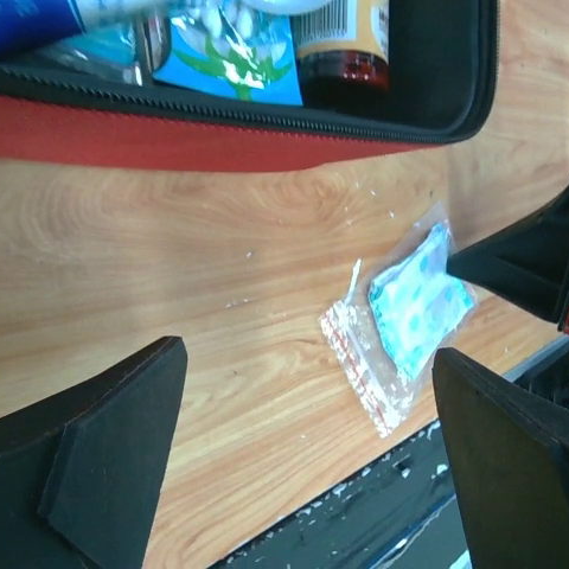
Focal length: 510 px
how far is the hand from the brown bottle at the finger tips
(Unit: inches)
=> Roughly 5.3 inches
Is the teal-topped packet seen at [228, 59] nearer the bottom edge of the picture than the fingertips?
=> No
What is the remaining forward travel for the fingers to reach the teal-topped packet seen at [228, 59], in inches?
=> Roughly 4.5 inches
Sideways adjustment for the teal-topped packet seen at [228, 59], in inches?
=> Left: 1.3 inches
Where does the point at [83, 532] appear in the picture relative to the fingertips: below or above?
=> Below
